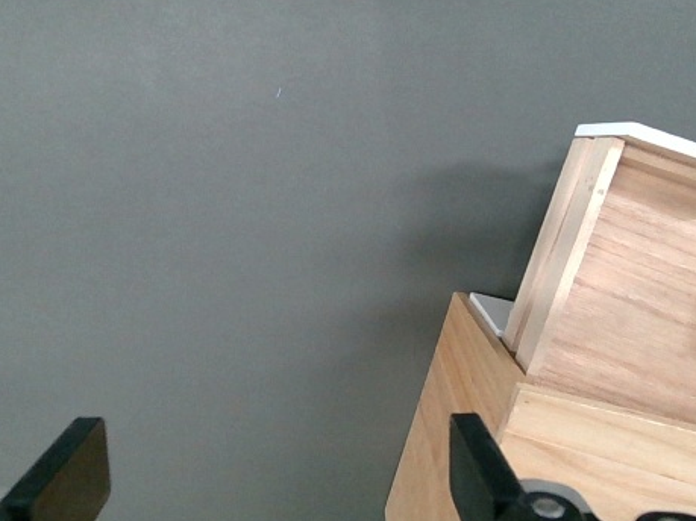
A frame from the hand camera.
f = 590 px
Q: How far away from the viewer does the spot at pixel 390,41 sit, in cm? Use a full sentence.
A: In this image, the depth of the spot at pixel 390,41 is roughly 52 centimetres.
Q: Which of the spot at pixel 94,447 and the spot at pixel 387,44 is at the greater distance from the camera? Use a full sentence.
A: Between the spot at pixel 94,447 and the spot at pixel 387,44, the object deeper in the scene is the spot at pixel 387,44.
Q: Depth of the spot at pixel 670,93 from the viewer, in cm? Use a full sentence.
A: From the lens, the spot at pixel 670,93 is about 54 centimetres away.
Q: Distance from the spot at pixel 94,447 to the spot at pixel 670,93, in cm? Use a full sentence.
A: Between the spot at pixel 670,93 and the spot at pixel 94,447, the distance is 57 centimetres.
